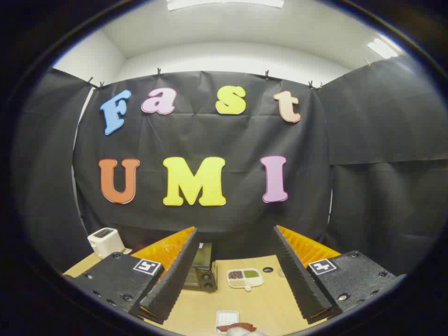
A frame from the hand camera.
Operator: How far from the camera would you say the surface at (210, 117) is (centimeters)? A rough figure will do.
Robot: 86 centimeters
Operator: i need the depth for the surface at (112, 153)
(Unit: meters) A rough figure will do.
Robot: 0.78 meters
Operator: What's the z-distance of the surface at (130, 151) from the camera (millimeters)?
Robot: 806 millimeters
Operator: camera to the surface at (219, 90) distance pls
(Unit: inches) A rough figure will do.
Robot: 34 inches
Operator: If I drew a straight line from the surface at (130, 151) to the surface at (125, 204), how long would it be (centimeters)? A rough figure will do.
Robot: 38 centimeters
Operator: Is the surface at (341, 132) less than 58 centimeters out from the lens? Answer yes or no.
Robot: no
